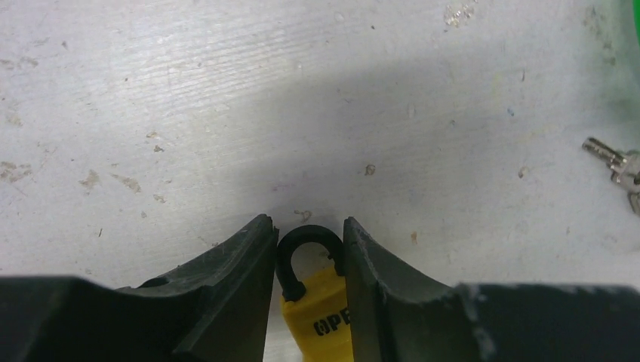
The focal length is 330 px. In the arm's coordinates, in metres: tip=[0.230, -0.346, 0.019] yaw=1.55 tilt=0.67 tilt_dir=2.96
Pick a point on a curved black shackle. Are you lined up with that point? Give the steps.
Curved black shackle: at (305, 234)
Going straight down, the gripper lands at: (305, 217)
Error right in the picture ≈ -0.001 m
Error up in the picture ≈ -0.007 m
Picture right, in the arm's axes = (cos(yaw), sin(yaw)) = (cos(1.55), sin(1.55)) = (0.021, 1.000)
Picture up, in the arm's axes = (-sin(yaw), cos(yaw)) = (-1.000, 0.021)
Move = error right × picture right + error up × picture up = -0.001 × (0.021, 1.000) + (-0.007) × (-1.000, 0.021) = (0.007, -0.001) m
Goal = tip + move = (0.230, -0.346) + (0.007, -0.001) = (0.237, -0.347) m
Length of the move = √(0.007² + (-0.001)²) = 0.007 m
Lined up (within 0.02 m)? 0.007 < 0.02, so yes
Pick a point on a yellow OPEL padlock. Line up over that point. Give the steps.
Yellow OPEL padlock: at (314, 297)
Going straight down, the gripper lands at: (305, 217)
Error right in the picture ≈ 0.003 m
Error up in the picture ≈ -0.034 m
Picture right, in the arm's axes = (cos(yaw), sin(yaw)) = (cos(1.55), sin(1.55)) = (0.021, 1.000)
Picture up, in the arm's axes = (-sin(yaw), cos(yaw)) = (-1.000, 0.021)
Move = error right × picture right + error up × picture up = 0.003 × (0.021, 1.000) + (-0.034) × (-1.000, 0.021) = (0.034, 0.002) m
Goal = tip + move = (0.230, -0.346) + (0.034, 0.002) = (0.264, -0.344) m
Length of the move = √(0.034² + 0.002²) = 0.034 m
Already lined up (within 0.02 m)? 0.034 ≥ 0.02, so no
